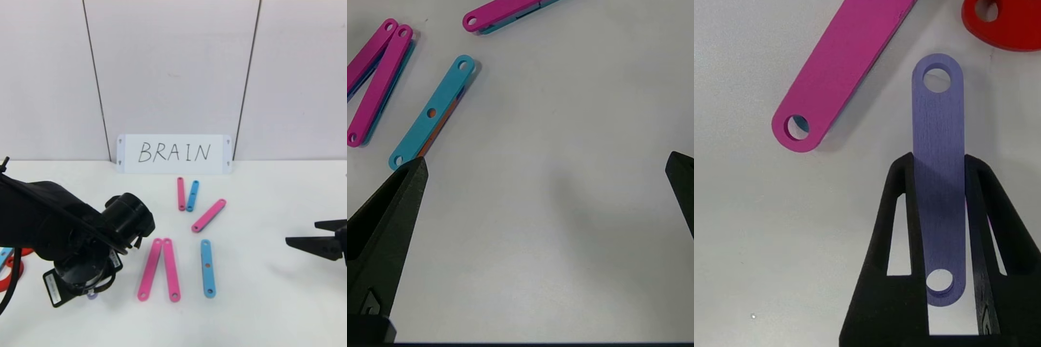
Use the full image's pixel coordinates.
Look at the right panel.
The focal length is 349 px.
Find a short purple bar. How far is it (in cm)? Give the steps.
Pixel: (938, 148)
Endpoints: (937, 53), (940, 306)
Size in pixels = sqrt((940 - 937)^2 + (306 - 53)^2) = 253 px
True size ≈ 8.7 cm
Distance from the camera = focal length * true size / size in pixels = 349 * 8.7 / 253 = 12.0 cm
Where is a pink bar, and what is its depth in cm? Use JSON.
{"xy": [845, 61], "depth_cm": 12.6}
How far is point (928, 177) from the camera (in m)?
0.119
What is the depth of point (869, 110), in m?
0.140
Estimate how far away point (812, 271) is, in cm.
15.6
